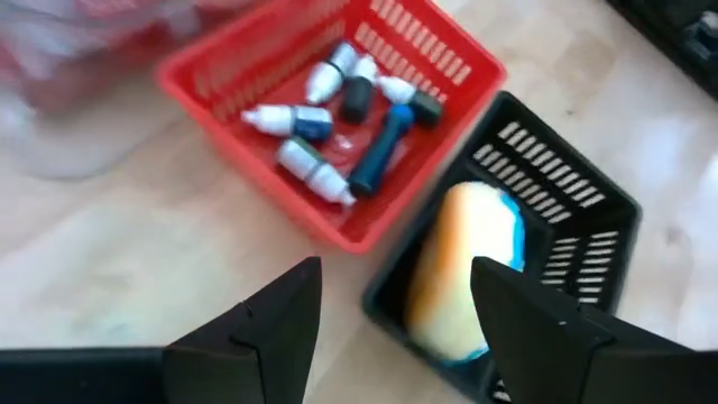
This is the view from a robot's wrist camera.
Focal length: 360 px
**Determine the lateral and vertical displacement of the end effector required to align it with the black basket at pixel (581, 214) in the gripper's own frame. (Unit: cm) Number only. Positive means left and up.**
(-13.1, -2.9)

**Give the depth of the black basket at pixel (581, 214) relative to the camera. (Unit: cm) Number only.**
23.2

